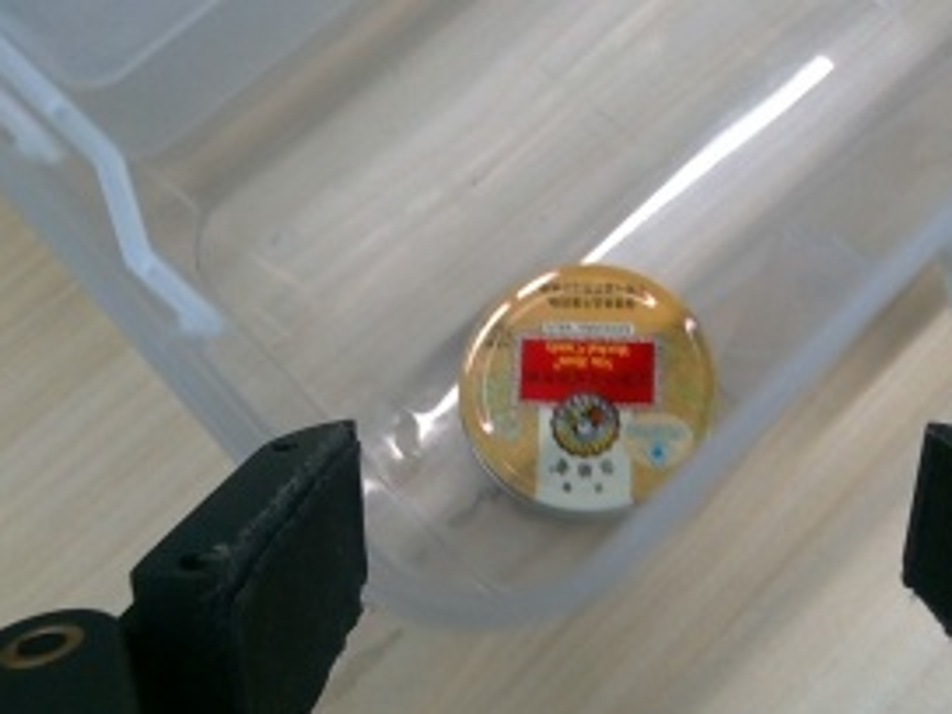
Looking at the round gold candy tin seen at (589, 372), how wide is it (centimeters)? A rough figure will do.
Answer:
7 cm
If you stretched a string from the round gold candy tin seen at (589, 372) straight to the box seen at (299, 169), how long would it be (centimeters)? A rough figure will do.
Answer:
13 cm
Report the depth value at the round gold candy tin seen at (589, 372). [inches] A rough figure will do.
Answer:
8 in
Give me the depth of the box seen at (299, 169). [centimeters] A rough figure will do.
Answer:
25 cm
